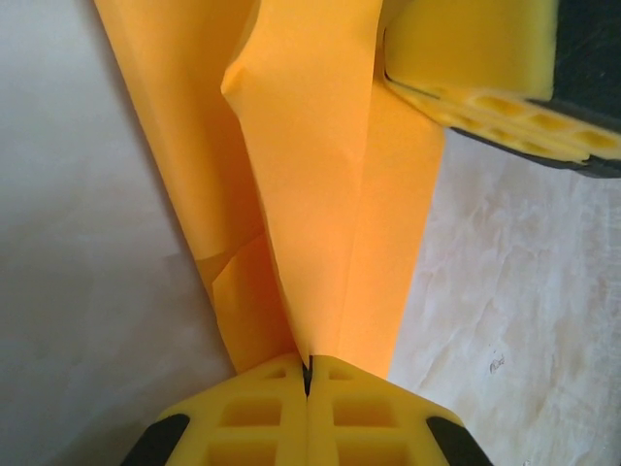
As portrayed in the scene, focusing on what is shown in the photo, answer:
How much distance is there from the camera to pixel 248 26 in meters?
0.070

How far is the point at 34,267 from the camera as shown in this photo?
0.201 ft

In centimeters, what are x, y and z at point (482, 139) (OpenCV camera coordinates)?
(5.7, -3.1, 12.1)

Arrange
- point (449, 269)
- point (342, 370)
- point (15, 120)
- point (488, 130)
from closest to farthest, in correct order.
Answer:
point (15, 120) < point (342, 370) < point (488, 130) < point (449, 269)

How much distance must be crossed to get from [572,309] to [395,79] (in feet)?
0.709

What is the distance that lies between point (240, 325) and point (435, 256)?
3.21 inches

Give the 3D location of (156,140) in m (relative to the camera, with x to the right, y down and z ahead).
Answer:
(-0.027, -0.017, 0.069)

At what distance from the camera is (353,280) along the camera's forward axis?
0.332 ft

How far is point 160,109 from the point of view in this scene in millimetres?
67

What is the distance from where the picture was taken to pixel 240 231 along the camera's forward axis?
0.256 feet

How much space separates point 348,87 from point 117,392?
0.251 ft

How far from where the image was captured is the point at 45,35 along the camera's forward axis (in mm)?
61

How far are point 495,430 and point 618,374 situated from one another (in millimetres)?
224

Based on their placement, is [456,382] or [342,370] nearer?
[342,370]

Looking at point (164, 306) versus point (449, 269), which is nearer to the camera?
point (164, 306)

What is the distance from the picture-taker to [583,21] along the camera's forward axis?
7.0cm

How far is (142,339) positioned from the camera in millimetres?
72

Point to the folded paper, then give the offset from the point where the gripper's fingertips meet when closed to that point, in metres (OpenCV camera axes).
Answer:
(320, 194), offset (0.003, -0.043, -0.010)
